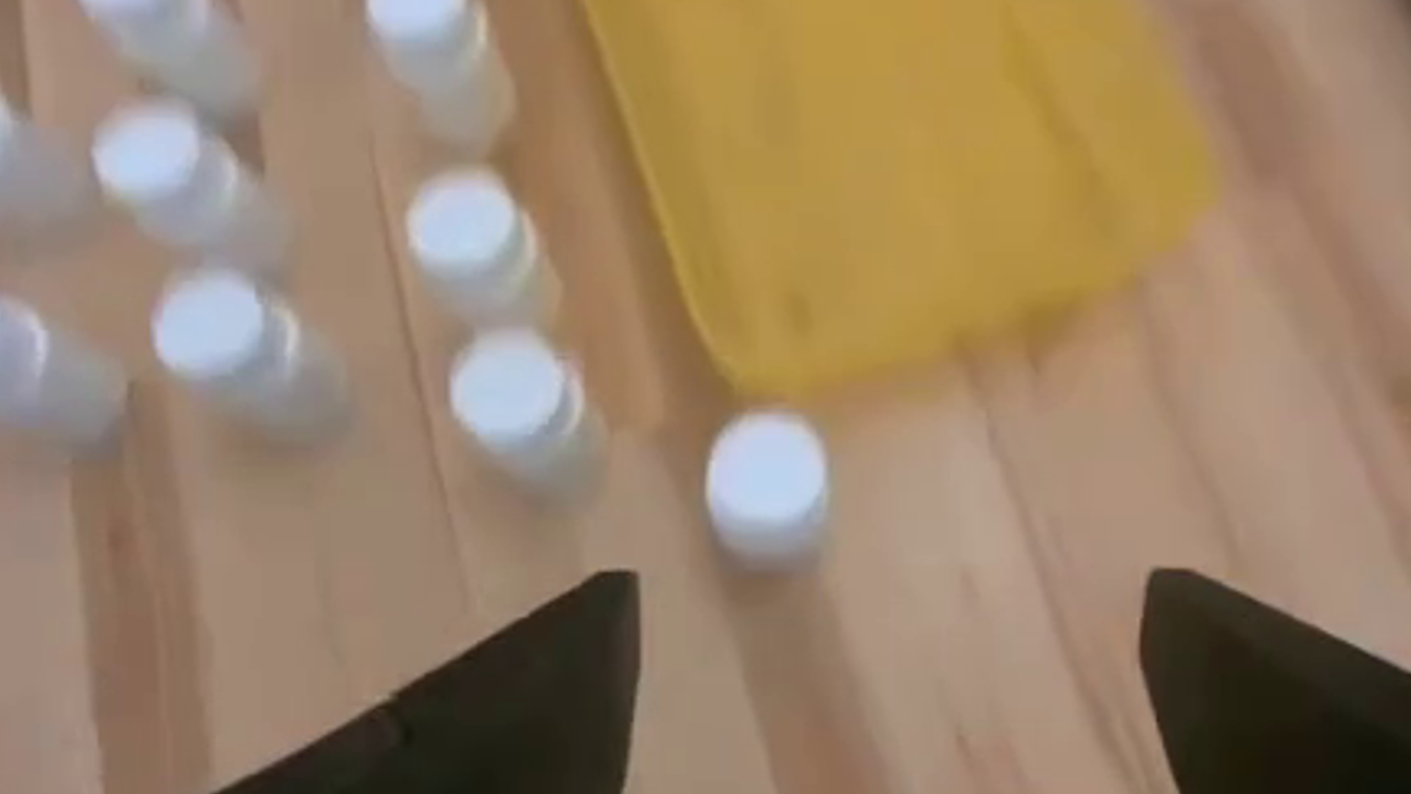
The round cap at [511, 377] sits 0.328 m from the camera.
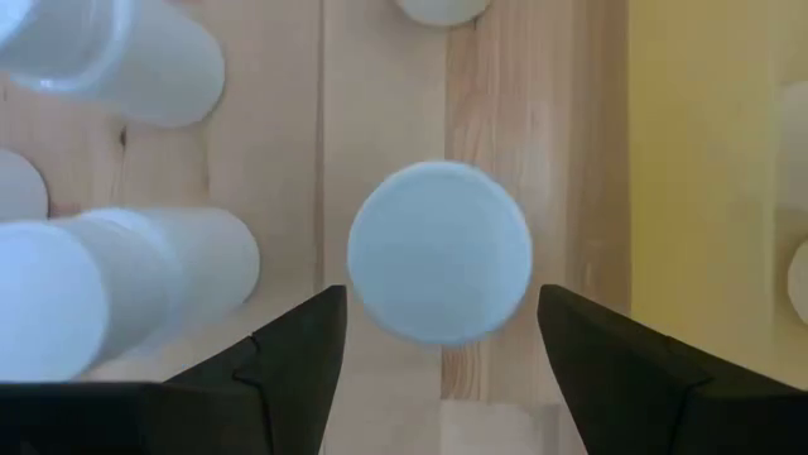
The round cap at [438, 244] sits 0.077 m from the camera.
